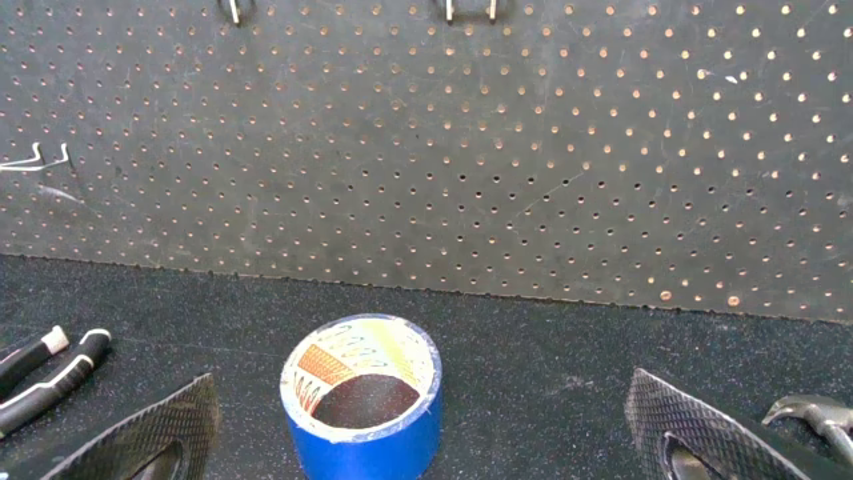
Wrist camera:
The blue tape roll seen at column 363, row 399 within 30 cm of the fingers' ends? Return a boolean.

True

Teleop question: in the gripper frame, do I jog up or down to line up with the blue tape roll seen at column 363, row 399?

Down

